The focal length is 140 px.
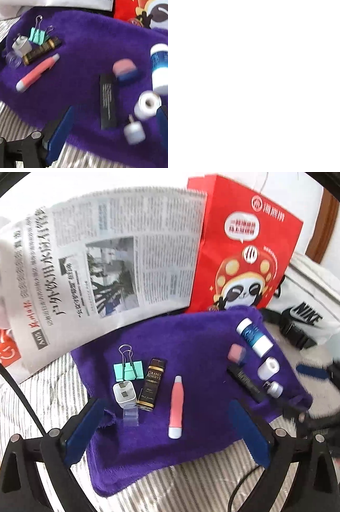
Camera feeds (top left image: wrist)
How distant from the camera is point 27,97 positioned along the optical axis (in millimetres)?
208

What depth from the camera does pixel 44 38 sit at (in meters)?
0.251

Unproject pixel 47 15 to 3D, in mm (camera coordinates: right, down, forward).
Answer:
(-86, -143, 270)

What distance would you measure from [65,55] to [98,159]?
17.0cm

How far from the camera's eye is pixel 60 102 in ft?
0.653

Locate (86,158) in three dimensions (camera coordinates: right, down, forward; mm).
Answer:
(-1, 96, 162)

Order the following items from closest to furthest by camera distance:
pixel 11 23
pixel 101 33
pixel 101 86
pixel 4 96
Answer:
pixel 101 86 < pixel 4 96 < pixel 101 33 < pixel 11 23

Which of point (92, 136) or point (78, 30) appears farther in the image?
point (78, 30)

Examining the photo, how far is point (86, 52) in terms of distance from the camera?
0.766 feet

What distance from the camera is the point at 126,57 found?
0.723ft

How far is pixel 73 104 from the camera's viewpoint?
0.641 ft

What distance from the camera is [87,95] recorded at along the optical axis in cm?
19.9

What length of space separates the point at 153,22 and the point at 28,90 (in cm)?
23.9

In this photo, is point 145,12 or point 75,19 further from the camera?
point 75,19

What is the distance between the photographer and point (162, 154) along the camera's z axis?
0.141 meters

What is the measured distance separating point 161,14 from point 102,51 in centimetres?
12.0

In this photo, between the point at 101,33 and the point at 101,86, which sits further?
the point at 101,33

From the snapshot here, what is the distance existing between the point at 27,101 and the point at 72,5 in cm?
18.8

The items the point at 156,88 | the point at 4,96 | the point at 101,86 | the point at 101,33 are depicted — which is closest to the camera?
the point at 156,88

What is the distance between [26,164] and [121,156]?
0.131m

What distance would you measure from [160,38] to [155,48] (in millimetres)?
28

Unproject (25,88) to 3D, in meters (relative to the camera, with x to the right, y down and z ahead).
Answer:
(-0.096, 0.009, 0.210)

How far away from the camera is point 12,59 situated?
227 millimetres
